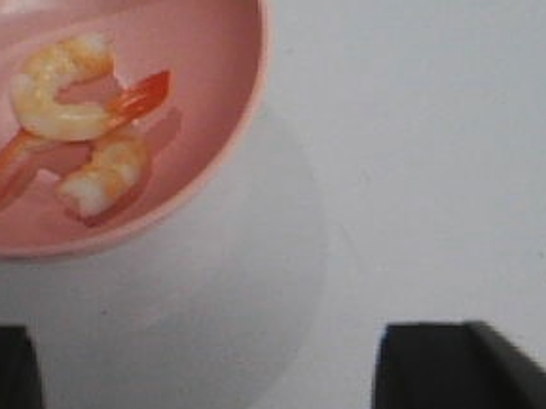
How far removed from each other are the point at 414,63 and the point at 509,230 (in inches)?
2.62

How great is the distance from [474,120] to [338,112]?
0.153 feet

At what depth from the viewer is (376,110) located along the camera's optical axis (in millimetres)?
327

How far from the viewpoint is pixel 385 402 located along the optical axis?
11.2cm

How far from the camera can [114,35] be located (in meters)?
0.309

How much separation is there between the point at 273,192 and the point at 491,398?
0.706 ft

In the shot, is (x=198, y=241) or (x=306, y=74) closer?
(x=198, y=241)

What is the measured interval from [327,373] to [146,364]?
0.183ft

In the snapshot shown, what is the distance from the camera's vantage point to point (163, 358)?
29.3 centimetres

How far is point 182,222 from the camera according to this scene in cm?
30.8

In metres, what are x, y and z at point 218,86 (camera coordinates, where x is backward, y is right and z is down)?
(-0.284, -0.016, -0.036)

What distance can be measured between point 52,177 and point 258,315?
0.079 m

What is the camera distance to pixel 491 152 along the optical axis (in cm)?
32.6

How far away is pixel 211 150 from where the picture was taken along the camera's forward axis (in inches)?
10.49

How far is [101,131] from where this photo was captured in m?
0.293

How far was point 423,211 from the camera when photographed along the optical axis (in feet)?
1.038

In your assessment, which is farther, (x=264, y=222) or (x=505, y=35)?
(x=505, y=35)

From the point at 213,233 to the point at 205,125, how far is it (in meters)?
0.041

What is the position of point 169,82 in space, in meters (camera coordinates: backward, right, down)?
(-0.299, -0.033, -0.040)

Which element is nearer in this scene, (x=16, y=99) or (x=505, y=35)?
(x=16, y=99)

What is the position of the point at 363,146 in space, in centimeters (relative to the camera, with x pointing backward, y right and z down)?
(-32.2, 3.1, -2.0)
